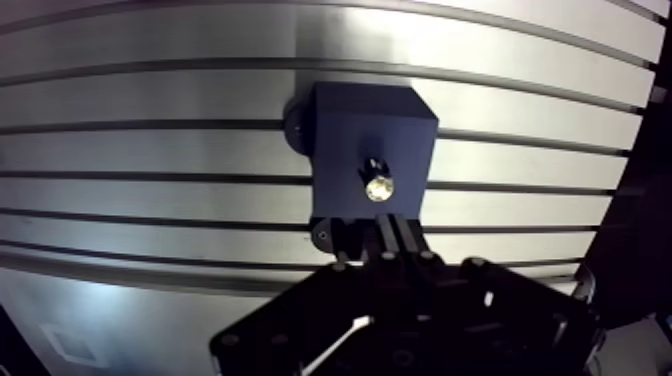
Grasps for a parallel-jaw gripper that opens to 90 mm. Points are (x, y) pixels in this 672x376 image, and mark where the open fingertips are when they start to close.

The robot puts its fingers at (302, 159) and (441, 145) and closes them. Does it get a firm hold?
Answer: Yes

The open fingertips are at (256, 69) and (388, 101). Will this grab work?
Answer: No

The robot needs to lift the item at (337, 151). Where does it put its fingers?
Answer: [[300, 162], [436, 166]]

